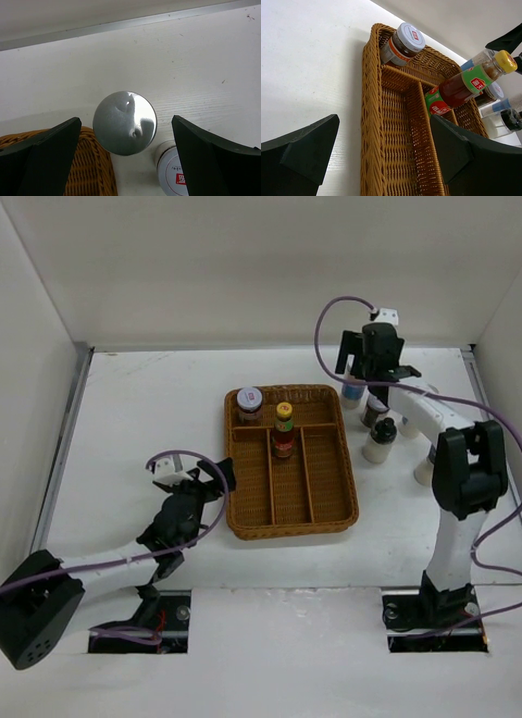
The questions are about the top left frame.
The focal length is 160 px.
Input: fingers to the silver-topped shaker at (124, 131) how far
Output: 1.2 cm
